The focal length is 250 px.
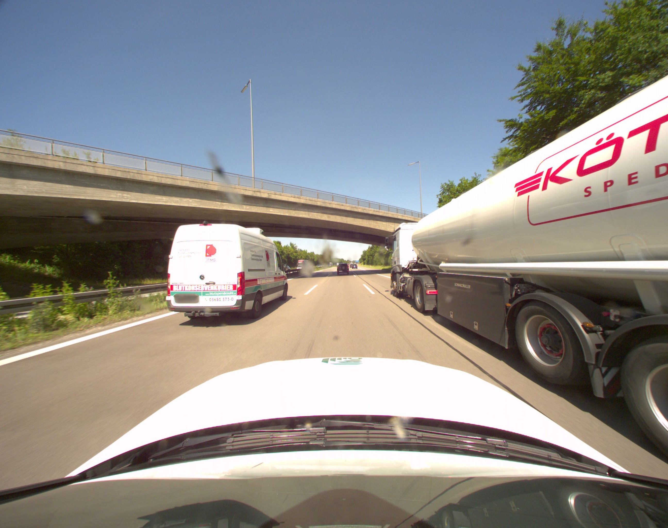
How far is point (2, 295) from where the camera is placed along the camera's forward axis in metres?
6.15

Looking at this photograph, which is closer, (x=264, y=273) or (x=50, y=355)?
(x=50, y=355)

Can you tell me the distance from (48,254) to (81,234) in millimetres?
11403

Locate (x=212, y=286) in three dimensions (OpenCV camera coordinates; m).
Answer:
(-2.47, 0.46, 4.88)

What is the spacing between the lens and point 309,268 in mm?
55800

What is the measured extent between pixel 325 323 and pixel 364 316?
1.34 metres

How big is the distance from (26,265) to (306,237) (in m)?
31.4

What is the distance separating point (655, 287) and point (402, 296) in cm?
810

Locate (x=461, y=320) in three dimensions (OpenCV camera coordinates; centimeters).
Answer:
(250, 115, 506)

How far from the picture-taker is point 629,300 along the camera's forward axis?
274 centimetres

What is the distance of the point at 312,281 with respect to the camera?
22503 millimetres

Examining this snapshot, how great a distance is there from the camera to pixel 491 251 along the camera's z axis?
14.1 ft

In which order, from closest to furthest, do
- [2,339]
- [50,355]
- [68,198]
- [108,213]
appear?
1. [50,355]
2. [2,339]
3. [68,198]
4. [108,213]

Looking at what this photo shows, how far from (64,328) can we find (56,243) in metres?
27.0

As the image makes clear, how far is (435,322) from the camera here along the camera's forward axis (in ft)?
20.7

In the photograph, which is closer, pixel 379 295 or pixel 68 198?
pixel 379 295

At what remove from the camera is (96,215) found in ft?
62.0

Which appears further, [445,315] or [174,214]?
[174,214]

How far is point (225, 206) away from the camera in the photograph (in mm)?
20605

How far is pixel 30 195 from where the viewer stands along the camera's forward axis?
45.9 ft

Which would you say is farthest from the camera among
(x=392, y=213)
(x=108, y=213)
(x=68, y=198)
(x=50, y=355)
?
(x=392, y=213)

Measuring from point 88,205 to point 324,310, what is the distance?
61.3ft

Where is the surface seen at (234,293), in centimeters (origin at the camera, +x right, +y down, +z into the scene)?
(-236, 69, 565)
